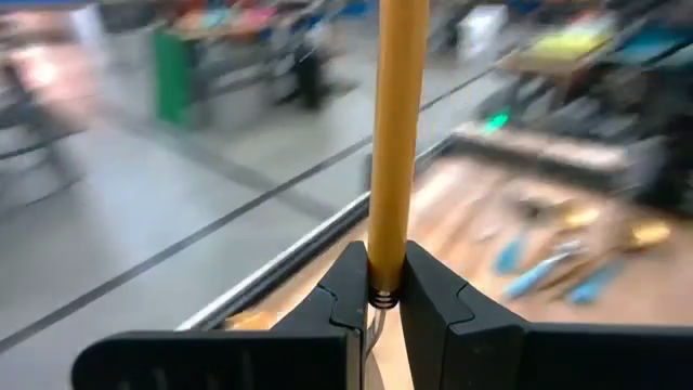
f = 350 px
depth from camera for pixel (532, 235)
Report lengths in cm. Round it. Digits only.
50
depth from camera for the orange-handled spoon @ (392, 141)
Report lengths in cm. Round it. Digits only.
8
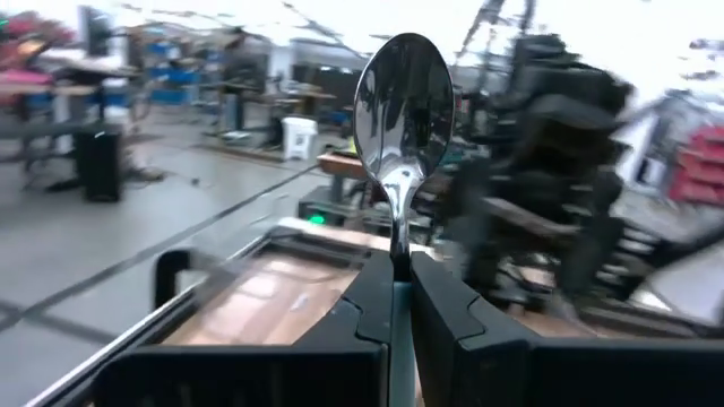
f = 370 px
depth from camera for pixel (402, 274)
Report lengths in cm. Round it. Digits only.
9
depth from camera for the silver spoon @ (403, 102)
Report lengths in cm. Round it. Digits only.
10
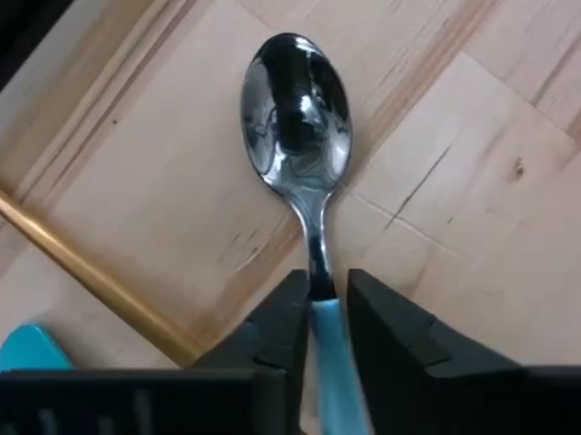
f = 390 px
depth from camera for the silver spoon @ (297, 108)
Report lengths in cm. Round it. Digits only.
9
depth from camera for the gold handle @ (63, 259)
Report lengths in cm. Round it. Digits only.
11
